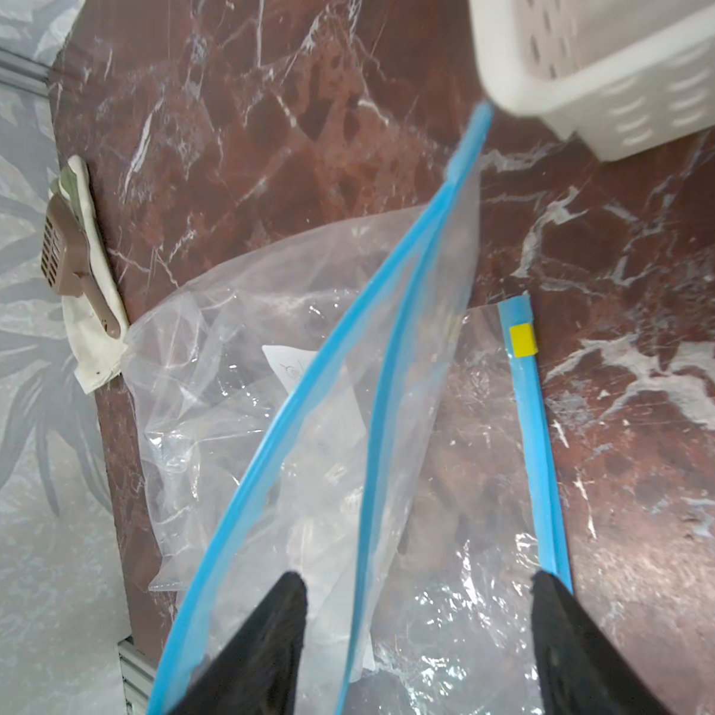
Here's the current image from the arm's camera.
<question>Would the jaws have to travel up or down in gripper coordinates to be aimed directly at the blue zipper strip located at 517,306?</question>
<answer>up</answer>
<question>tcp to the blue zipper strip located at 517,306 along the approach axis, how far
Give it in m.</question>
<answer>~0.115 m</answer>
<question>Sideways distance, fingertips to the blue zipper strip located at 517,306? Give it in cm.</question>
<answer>right by 4.6 cm</answer>
